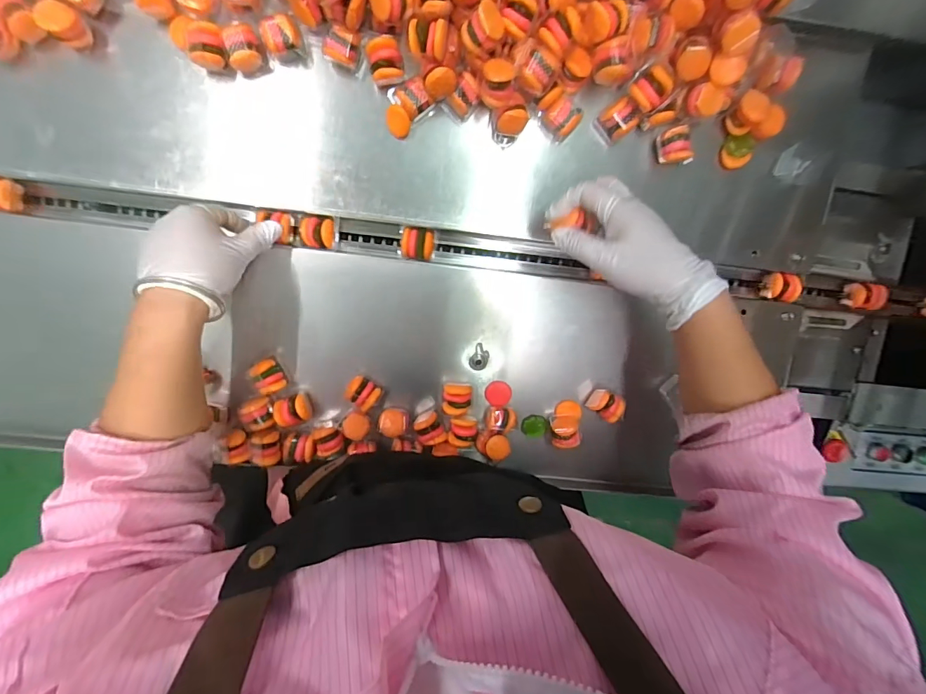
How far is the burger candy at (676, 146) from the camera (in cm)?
43.3
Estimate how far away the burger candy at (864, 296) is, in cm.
50.3
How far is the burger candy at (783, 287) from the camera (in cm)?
49.2
